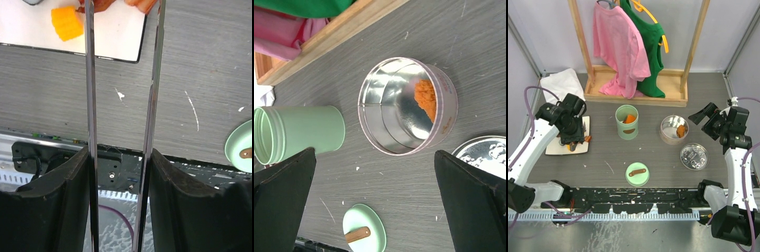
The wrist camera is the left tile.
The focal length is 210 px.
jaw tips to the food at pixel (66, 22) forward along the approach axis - 15 centimeters
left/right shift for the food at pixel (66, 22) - left 6 centimeters
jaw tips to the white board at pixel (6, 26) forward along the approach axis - 17 centimeters
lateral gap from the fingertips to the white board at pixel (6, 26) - left 14 centimeters
